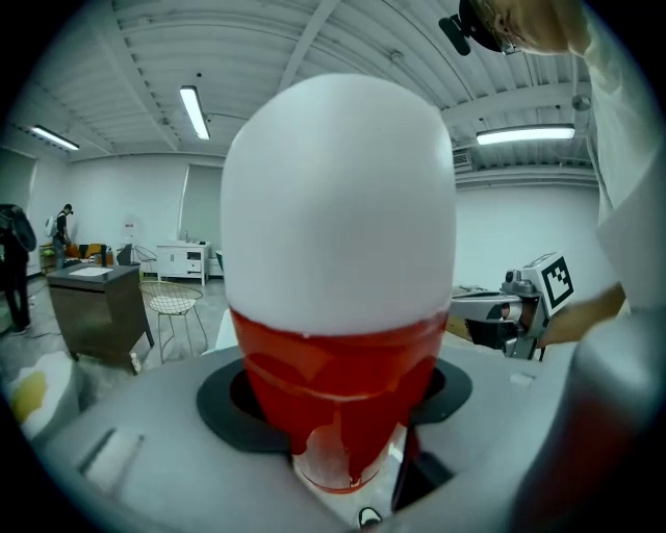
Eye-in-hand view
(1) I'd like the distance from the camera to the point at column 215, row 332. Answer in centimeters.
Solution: ~134.6 cm
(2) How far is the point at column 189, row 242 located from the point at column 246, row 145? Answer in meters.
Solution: ~3.839 m
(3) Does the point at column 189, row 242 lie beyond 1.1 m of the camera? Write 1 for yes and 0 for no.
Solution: 1
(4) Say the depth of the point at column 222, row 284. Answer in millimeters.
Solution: ~2675 mm
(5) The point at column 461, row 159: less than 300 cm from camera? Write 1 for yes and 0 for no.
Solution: 1
